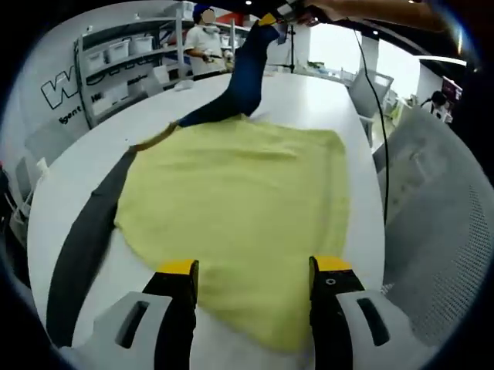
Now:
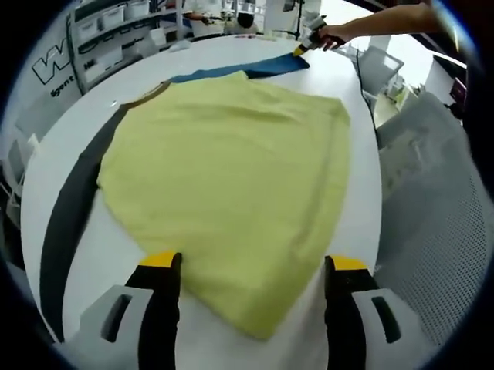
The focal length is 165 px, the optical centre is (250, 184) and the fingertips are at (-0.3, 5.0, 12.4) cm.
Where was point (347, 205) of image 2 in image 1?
[351, 230]
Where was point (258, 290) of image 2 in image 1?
[278, 312]
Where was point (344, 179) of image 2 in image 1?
[346, 207]
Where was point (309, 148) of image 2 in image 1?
[310, 182]
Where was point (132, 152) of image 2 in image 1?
[147, 194]
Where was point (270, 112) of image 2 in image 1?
[272, 152]
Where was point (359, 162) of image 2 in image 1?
[358, 188]
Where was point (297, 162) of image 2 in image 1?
[300, 196]
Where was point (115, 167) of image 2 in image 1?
[132, 209]
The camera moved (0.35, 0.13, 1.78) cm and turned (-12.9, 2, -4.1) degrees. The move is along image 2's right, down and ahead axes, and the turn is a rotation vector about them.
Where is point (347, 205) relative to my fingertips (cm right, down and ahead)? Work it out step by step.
Match in image 1: (351, 230)
Lens distortion: too large to triangulate
Depth by eye ≈ 15.0 cm
Right of the camera ≈ 10.2 cm
Down from the camera ≈ 2.2 cm
Offset = (right, down, depth) − fingertips = (10.2, 2.2, 15.0) − (-0.3, 5.0, 12.4) = (10.5, -2.8, 2.6) cm
Between the fingers? no
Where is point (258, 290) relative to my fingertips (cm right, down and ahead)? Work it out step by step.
Match in image 1: (278, 312)
Lens distortion: too large to triangulate
Depth by eye ≈ 10.2 cm
Right of the camera ≈ 0.6 cm
Down from the camera ≈ 7.8 cm
Offset = (right, down, depth) − fingertips = (0.6, 7.8, 10.2) − (-0.3, 5.0, 12.4) = (0.9, 2.8, -2.2) cm
Between the fingers? no
